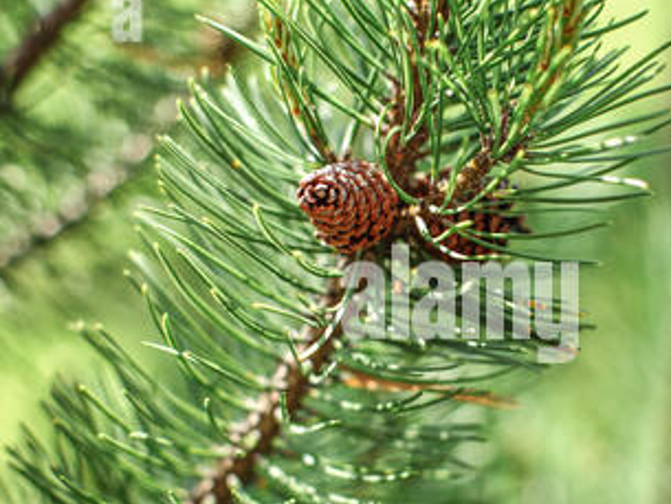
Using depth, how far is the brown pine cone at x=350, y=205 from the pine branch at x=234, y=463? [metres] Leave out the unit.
0.120
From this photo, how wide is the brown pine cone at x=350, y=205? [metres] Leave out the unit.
0.030
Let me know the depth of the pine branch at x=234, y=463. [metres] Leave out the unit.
0.452
